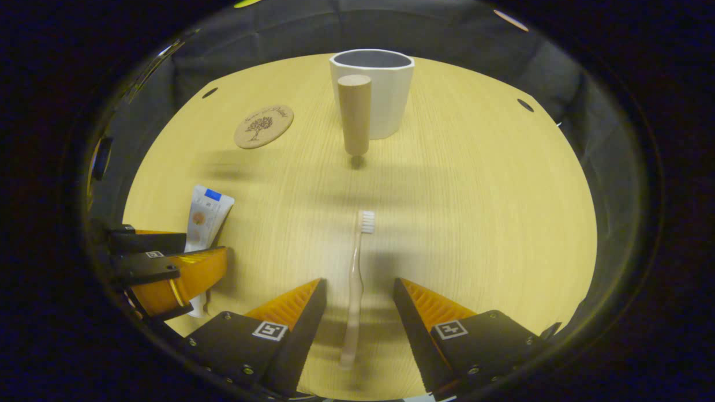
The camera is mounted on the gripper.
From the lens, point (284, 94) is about 24cm away.
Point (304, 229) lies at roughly 16cm from the camera.
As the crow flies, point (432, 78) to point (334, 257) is 37cm.
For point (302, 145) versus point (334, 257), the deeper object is point (302, 145).
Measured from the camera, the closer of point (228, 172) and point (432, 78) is point (228, 172).
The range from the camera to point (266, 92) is 25cm.
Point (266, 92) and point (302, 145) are 19cm apart.
